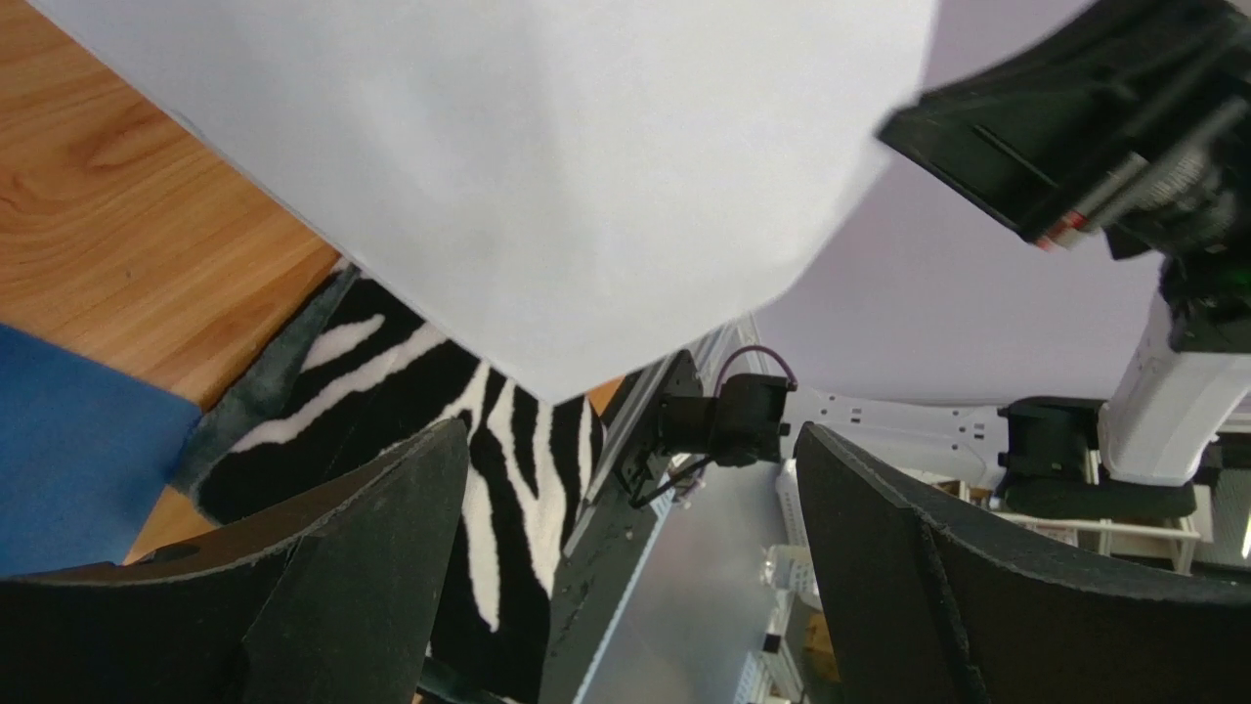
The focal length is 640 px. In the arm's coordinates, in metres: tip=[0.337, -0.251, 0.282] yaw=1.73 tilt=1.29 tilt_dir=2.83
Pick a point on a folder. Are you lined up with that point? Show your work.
Folder: at (73, 441)
Where the gripper would land if it went straight down: (152, 440)
Offset right in the picture ≈ -0.029 m
Offset up in the picture ≈ -0.001 m
Picture right, in the arm's axes = (cos(yaw), sin(yaw)) = (cos(1.73), sin(1.73)) = (-0.159, 0.987)
Picture up, in the arm's axes = (-sin(yaw), cos(yaw)) = (-0.987, -0.159)
Move = offset right * picture right + offset up * picture up = -0.029 * (-0.159, 0.987) + (-0.001) * (-0.987, -0.159) = (0.006, -0.028) m
Target = tip + move = (0.337, -0.251) + (0.006, -0.028) = (0.343, -0.279) m
Length of the move = sqrt(0.006^2 + (-0.028)^2) = 0.029 m
Lined up (within 0.02 m)? 0.029 >= 0.02, so no
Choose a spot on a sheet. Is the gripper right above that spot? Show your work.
Sheet: at (557, 148)
Where the gripper would land if it went straight down: (152, 440)
Offset right in the picture ≈ 0.032 m
Offset up in the picture ≈ 0.101 m
Picture right, in the arm's axes = (cos(yaw), sin(yaw)) = (cos(1.73), sin(1.73)) = (-0.159, 0.987)
Picture up, in the arm's axes = (-sin(yaw), cos(yaw)) = (-0.987, -0.159)
Move = offset right * picture right + offset up * picture up = 0.032 * (-0.159, 0.987) + 0.101 * (-0.987, -0.159) = (-0.105, 0.016) m
Target = tip + move = (0.337, -0.251) + (-0.105, 0.016) = (0.232, -0.235) m
Length of the move = sqrt((-0.105)^2 + 0.016^2) = 0.106 m
Lined up (within 0.02 m)? 0.106 >= 0.02, so no
